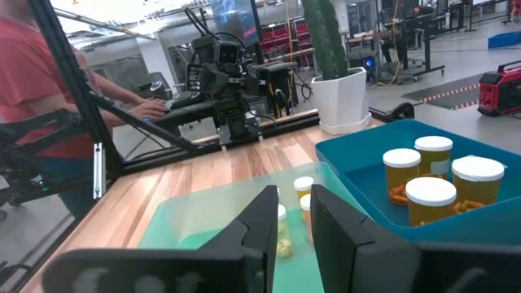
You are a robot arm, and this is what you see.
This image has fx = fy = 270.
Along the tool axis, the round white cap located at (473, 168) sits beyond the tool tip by 166 mm.
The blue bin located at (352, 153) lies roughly 407 mm from the fingertips.
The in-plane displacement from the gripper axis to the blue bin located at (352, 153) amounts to 155 mm to the right and 124 mm down.
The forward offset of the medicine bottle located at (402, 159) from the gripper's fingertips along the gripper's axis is 220 mm.
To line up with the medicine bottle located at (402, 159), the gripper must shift right.
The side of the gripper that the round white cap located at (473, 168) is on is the right.
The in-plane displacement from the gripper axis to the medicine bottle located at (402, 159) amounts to 172 mm to the right and 78 mm down.
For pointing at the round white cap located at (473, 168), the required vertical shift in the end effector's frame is down.
